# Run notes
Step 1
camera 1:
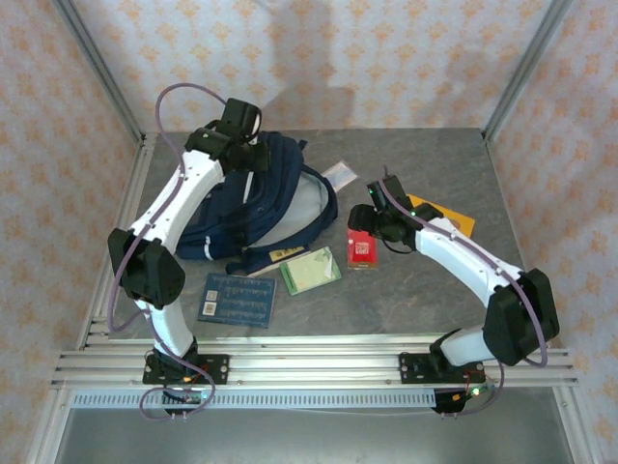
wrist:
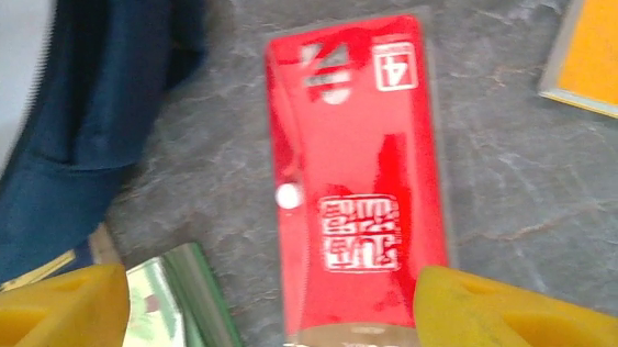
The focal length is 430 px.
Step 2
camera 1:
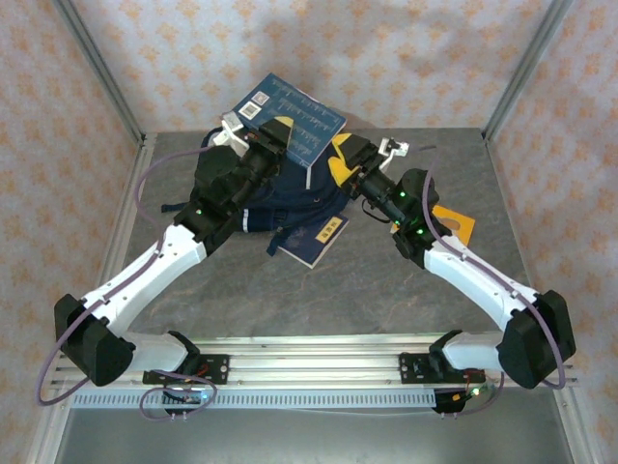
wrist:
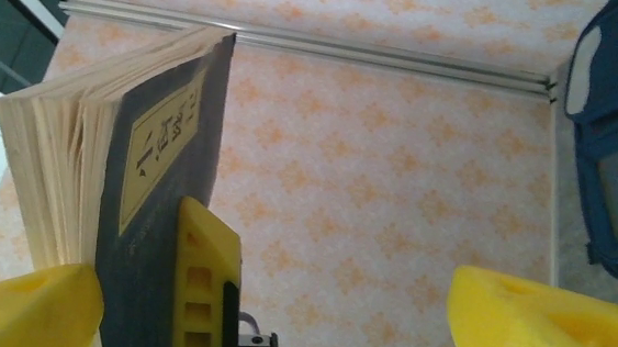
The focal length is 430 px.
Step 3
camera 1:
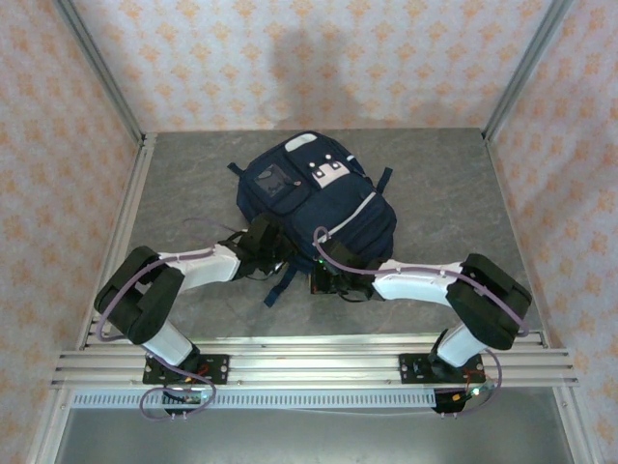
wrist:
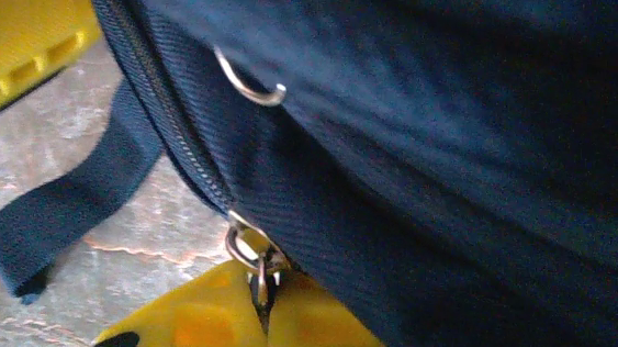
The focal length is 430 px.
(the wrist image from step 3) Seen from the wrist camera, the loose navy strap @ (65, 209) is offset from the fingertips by 7 centimetres to the left.
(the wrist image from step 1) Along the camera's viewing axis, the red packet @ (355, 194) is 20 centimetres out.
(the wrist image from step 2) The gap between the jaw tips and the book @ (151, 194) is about 5 centimetres.
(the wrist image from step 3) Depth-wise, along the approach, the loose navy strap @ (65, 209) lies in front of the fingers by 5 centimetres.
